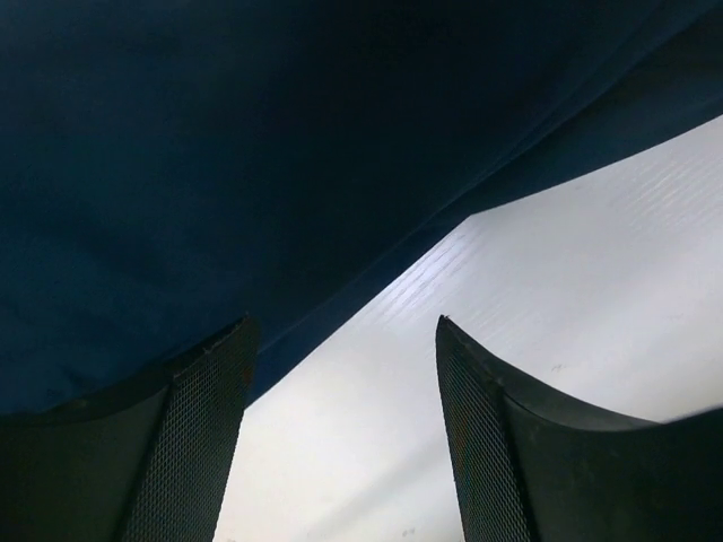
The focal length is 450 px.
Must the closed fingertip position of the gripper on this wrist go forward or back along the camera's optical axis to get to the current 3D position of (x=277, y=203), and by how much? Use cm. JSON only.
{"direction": "forward", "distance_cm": 3.1}

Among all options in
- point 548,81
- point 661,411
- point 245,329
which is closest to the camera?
point 245,329

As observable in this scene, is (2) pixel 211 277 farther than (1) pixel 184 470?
Yes

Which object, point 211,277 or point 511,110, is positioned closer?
point 511,110

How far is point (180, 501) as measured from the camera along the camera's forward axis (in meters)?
0.089

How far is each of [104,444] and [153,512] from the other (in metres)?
0.024

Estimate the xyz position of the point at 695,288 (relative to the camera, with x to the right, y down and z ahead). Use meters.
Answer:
(0.171, 0.007, 0.225)

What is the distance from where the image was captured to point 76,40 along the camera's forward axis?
14.6cm

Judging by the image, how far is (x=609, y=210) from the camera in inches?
8.03

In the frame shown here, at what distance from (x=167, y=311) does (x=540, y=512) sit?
178 mm

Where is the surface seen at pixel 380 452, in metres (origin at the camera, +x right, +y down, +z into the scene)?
(0.011, 0.107, 0.267)

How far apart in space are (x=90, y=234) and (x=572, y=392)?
0.257 meters

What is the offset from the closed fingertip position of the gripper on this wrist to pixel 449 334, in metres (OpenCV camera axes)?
(0.031, 0.001, -0.021)

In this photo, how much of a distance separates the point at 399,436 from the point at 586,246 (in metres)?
0.147

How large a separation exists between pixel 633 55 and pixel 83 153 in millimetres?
210

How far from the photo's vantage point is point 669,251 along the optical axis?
21.5cm

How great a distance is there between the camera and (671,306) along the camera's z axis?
9.04 inches

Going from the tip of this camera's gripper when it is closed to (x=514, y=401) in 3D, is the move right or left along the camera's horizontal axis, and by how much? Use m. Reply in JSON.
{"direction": "right", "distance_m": 0.034}

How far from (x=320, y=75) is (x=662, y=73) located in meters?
0.131

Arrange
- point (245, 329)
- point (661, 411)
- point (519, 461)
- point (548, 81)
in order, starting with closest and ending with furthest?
point (519, 461) < point (245, 329) < point (548, 81) < point (661, 411)

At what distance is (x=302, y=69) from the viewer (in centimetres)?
15.7

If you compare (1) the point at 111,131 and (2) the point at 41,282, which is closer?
(1) the point at 111,131

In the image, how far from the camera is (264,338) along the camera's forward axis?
21.2 centimetres

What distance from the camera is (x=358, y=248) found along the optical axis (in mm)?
193

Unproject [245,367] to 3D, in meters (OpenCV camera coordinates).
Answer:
(-0.036, 0.029, 0.139)

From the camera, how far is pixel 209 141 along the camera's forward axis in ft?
0.551

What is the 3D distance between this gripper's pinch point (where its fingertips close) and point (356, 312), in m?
0.072
